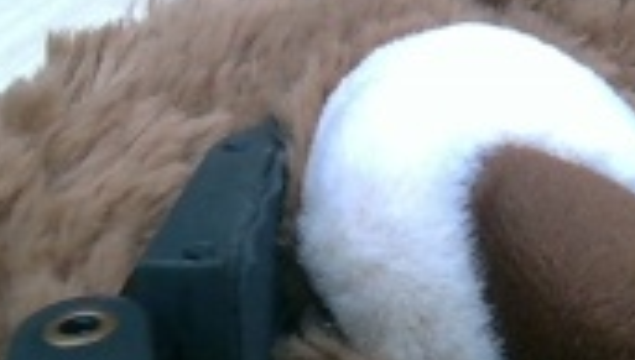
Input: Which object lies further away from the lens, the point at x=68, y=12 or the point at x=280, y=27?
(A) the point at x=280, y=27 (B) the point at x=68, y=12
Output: B
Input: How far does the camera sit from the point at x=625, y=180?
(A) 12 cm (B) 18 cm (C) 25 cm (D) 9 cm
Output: D
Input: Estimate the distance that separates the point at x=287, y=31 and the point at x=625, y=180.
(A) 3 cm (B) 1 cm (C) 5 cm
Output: C
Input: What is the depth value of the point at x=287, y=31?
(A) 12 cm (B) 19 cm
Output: A
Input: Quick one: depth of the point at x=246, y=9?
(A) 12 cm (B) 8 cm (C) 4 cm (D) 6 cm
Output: A
